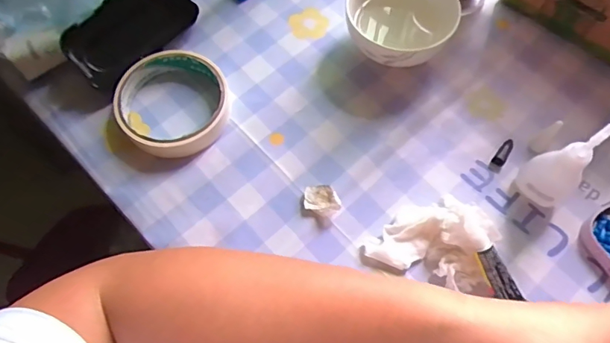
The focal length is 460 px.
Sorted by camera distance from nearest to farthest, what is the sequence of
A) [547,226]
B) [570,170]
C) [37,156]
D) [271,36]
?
[37,156]
[570,170]
[547,226]
[271,36]

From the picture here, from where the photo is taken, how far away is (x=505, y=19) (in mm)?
422

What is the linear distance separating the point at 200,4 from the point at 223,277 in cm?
27.7

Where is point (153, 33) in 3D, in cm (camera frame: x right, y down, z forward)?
(-14.3, -13.0, 43.2)

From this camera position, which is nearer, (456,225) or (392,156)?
(456,225)

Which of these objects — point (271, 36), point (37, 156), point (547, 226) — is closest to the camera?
point (37, 156)

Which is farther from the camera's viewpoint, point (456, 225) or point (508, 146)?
point (508, 146)

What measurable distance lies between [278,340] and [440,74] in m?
0.266

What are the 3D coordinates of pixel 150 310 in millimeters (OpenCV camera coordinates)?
(-80, 71, 235)

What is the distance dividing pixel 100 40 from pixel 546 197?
367 millimetres

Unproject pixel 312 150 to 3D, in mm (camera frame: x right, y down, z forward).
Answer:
(6, -17, 360)

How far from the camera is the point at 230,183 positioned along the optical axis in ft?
1.126

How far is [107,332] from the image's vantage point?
0.242 metres

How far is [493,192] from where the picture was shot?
13.66 inches

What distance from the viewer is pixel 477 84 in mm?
388

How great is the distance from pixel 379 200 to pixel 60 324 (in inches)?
8.65

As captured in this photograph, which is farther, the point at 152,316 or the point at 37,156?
the point at 152,316

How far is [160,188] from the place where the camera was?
341 mm

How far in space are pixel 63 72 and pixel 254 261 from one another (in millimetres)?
261

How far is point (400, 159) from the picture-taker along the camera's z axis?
36.1 centimetres

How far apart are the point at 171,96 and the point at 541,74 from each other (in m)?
0.313

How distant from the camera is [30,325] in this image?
229 millimetres

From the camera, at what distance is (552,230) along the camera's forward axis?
1.102 ft
